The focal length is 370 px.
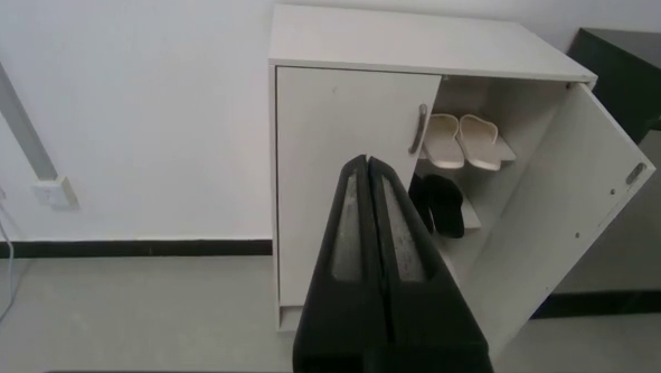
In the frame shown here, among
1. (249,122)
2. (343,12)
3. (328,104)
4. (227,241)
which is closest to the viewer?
(328,104)

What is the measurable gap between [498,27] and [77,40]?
841 mm

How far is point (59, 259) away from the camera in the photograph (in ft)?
3.721

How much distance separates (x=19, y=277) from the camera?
1.087 meters

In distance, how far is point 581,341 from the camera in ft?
3.818

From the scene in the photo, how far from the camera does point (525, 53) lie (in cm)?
61.7

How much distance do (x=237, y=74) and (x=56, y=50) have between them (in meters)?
0.355

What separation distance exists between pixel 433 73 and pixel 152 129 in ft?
2.196

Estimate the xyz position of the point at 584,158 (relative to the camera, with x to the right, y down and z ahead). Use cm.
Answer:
(42.1, -4.7, 59.5)

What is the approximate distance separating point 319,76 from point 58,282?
1.059m

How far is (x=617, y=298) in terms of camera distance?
122.7 centimetres

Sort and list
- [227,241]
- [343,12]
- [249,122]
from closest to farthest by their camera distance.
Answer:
1. [343,12]
2. [249,122]
3. [227,241]

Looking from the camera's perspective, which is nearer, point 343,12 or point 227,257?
point 343,12

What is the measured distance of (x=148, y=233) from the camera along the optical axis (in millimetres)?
1106

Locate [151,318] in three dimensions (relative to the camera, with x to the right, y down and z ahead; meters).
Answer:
(-0.502, 0.370, 1.034)

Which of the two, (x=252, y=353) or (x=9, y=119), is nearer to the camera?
(x=9, y=119)

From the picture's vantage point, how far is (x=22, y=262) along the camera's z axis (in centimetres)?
111.9

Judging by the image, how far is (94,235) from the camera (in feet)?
3.586

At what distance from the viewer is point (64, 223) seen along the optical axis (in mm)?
1054

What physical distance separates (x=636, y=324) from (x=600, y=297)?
180mm

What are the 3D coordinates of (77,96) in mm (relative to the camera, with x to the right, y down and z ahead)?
(-556, -197, 810)

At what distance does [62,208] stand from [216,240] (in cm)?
41.7

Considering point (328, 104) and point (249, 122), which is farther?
point (249, 122)
